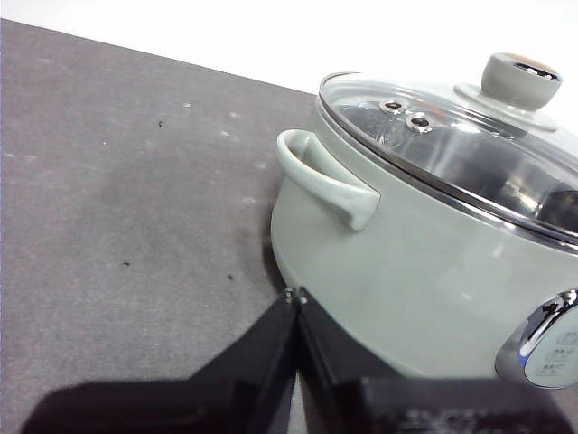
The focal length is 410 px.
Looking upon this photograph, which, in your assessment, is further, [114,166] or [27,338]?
[114,166]

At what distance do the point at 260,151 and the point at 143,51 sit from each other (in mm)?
343

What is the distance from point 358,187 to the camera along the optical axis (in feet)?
0.720

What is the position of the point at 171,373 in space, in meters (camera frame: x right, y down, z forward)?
(-0.071, 0.089, 0.234)

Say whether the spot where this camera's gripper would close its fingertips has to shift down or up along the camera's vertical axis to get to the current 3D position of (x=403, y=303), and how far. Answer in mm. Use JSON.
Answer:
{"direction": "down", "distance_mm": 20}

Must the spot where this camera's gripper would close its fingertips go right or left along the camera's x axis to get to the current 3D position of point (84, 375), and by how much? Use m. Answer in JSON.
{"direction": "left", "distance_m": 0.113}

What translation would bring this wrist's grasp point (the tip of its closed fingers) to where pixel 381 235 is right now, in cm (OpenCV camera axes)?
(4.6, -1.7, 8.8)

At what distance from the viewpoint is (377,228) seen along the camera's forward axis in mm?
221

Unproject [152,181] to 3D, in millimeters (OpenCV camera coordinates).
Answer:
(-135, -34, 386)

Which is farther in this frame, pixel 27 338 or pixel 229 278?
pixel 229 278

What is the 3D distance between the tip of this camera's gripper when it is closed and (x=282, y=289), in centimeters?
18.5

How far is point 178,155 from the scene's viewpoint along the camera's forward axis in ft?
1.440

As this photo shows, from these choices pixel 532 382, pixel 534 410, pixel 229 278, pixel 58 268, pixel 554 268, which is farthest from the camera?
pixel 229 278

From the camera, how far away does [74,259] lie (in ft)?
0.927

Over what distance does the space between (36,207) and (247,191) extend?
0.184m

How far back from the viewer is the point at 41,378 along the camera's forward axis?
212 mm

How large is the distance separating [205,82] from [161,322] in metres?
0.485

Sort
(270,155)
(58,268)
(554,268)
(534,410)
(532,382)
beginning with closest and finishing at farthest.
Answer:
(534,410) < (554,268) < (532,382) < (58,268) < (270,155)

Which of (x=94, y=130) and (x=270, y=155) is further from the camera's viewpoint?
(x=270, y=155)

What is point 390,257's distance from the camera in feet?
0.725

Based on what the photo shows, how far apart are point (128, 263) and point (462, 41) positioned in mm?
761

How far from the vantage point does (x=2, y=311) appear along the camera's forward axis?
236 millimetres

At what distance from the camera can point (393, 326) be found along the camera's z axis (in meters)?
0.232

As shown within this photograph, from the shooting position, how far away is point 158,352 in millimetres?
243

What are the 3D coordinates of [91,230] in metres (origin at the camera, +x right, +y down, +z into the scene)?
(-0.154, 0.009, 0.311)

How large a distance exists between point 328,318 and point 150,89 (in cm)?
54.3

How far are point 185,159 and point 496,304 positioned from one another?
13.18 inches
